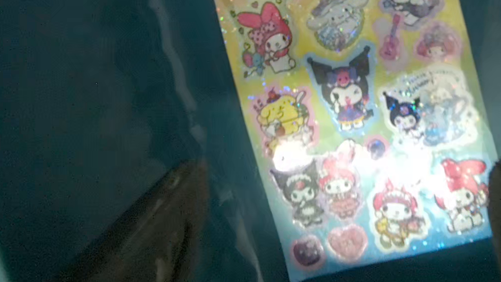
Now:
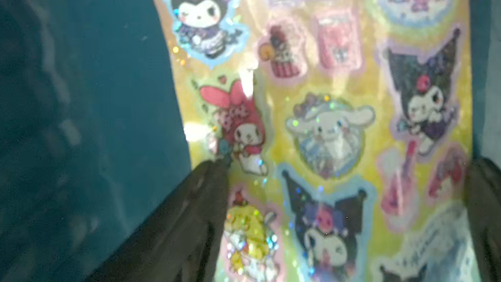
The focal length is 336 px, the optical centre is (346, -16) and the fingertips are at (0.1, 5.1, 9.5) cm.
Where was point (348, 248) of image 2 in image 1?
[362, 88]
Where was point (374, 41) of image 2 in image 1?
out of view
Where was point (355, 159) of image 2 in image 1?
[360, 28]
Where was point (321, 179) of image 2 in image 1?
[337, 52]
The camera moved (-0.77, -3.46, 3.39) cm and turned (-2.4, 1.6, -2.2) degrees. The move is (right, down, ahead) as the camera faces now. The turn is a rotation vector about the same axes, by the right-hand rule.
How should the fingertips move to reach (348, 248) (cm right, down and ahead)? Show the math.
Match in image 1: (362, 88)
Lens distortion: small
Without the rotation = (362, 88) rotated by (2.4, -1.6, 2.2) degrees = (349, 73)
Shift in y = 73 - 248 = -175 px
Pixels from centre = 73 - (-16) = 89 px
Depth = (focal length · move down - pixels from centre · move ahead) / shift = (336 · (-3.46) - 89 · 3.39) / (-175) = (-1162.56 - 301.71) / (-175) = -1464.27 / (-175) = 8.4 cm
Right of the camera ≈ 0.1 cm
Down from the camera ≈ 6.1 cm
Offset = (right, down, depth) - fingertips = (0.1, 6.1, 8.4) - (0.1, 5.1, 9.5) = (0.0, 1.0, -1.1) cm
Between the fingers? yes
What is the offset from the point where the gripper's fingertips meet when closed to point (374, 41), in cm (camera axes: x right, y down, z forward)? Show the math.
Match in image 1: out of view, so can't triangulate
Depth by eye ≈ 8.0 cm
Right of the camera = (x - centre x) · depth / focal length = (374 - 346) · 8.0 / 336 = 0.7 cm
Down from the camera = (y - centre y) · depth / focal length = (41 - (-16)) · 8.0 / 336 = 1.4 cm
Offset = (right, down, depth) - fingertips = (0.7, 1.4, 8.0) - (0.1, 5.1, 9.5) = (0.6, -3.7, -1.5) cm
Between the fingers? no
